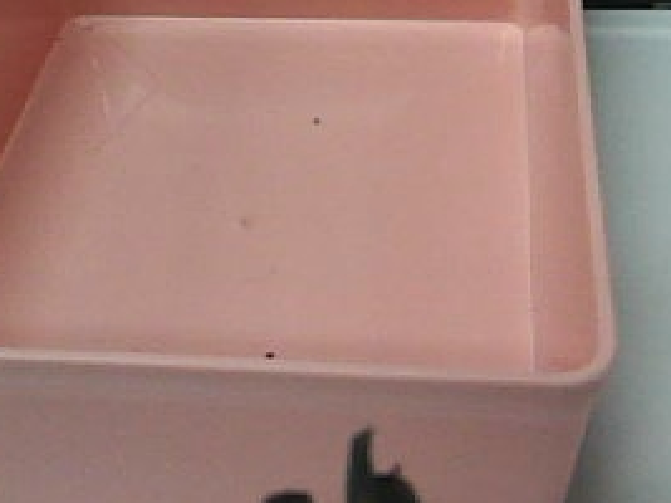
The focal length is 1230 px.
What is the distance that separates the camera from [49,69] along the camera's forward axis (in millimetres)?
559

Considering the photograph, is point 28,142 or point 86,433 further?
point 28,142

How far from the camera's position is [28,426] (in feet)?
1.035

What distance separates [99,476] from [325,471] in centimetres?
6.2

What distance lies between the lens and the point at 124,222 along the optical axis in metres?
0.481

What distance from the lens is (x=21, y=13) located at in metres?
0.534

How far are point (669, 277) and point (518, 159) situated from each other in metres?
0.083

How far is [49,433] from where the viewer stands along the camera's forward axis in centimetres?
31.8

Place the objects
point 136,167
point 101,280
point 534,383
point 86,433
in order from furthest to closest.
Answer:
point 136,167 > point 101,280 > point 86,433 > point 534,383

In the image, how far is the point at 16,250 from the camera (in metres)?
0.472

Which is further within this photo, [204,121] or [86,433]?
[204,121]

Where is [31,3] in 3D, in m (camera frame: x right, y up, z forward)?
(-0.135, 0.110, 0.547)

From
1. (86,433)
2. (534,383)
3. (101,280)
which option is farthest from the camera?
(101,280)

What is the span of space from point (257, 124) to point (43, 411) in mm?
238

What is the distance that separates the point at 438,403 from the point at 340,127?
9.65 inches

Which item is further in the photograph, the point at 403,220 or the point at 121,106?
the point at 121,106

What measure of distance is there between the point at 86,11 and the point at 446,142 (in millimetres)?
193

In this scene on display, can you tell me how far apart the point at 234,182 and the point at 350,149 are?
51mm

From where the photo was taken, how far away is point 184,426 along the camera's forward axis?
311 mm

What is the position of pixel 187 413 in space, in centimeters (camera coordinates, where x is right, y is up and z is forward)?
(-3.7, -4.0, 30.6)

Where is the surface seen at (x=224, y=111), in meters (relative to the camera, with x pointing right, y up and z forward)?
(-0.048, 0.060, 0.532)

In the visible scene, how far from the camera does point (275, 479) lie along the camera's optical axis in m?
0.325

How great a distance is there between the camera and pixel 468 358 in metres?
0.425
